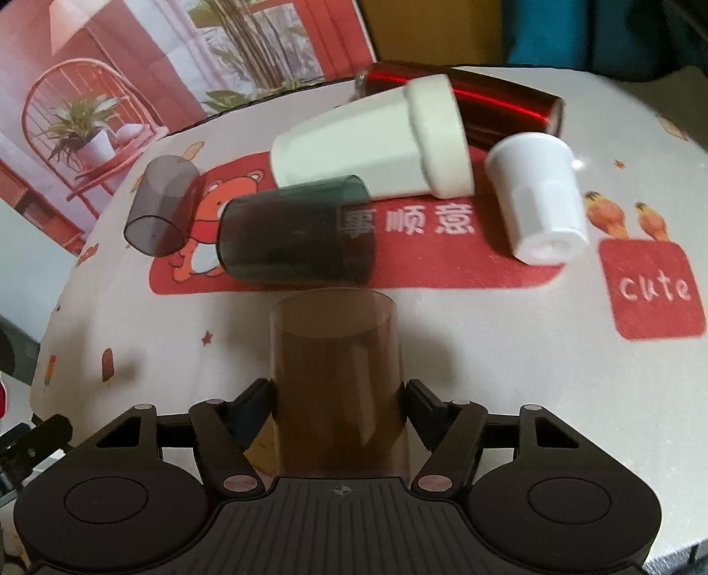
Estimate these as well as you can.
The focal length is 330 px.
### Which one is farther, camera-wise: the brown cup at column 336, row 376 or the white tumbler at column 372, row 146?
the white tumbler

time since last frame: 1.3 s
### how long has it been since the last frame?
it's been 1.3 s since the last frame.

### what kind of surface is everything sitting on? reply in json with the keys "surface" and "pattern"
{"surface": "light-coloured tabletop or mat", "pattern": "red patches with cartoon prints and writing"}

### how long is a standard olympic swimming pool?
50 metres

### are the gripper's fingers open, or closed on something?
closed on a cup

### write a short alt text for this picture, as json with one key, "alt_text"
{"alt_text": "a black gripper with a see-through brownish cup between its fingers, with several other cups lying on a printed surface"}

